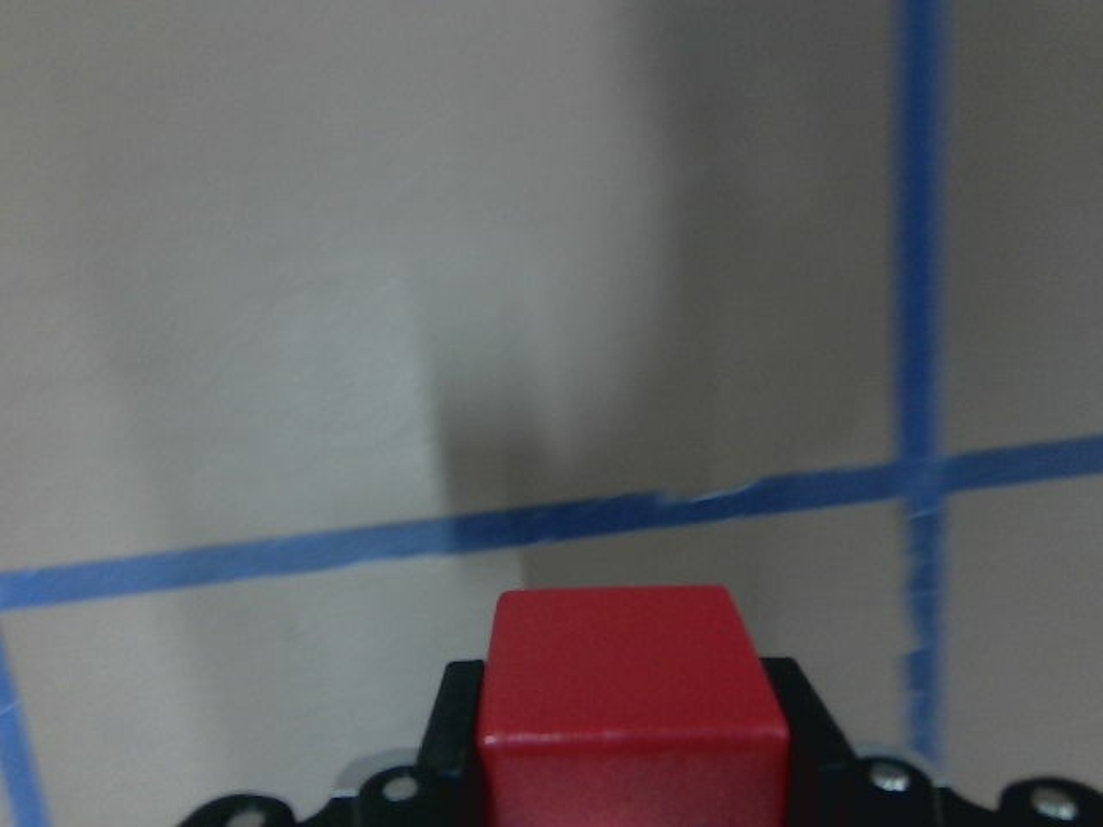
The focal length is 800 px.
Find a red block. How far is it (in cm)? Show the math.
Location: (629, 714)
Endpoints: (481, 707), (778, 707)
Size in pixels = 778 - 481 = 297 px
Real size: about 4.4 cm
Distance = focal length * real size / size in pixels = 800 * 4.4 / 297 = 11.9 cm
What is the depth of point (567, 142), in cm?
17.6
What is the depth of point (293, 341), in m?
0.185
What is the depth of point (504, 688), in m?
0.124
